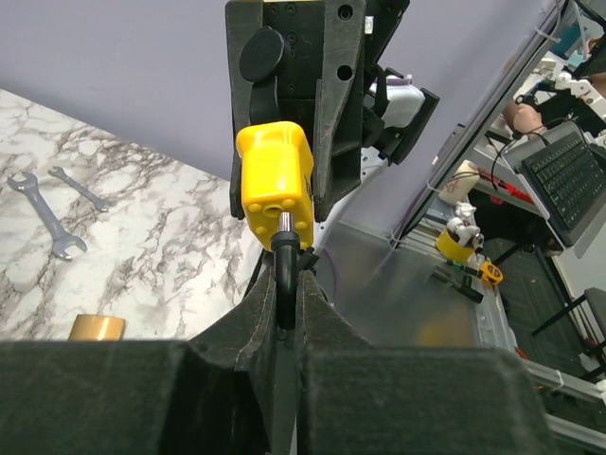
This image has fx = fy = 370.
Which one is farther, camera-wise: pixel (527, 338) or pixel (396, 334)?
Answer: pixel (527, 338)
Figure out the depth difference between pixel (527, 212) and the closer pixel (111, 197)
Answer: 80.5 cm
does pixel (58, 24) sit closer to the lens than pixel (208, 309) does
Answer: nope
